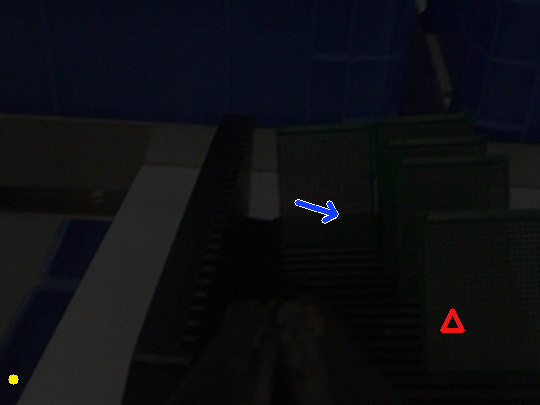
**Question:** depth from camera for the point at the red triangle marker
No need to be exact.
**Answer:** ~35 cm

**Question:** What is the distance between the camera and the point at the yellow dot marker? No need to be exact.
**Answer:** ~96 cm

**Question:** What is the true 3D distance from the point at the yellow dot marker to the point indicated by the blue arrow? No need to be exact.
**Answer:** ~65 cm

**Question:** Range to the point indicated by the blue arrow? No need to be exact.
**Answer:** ~47 cm

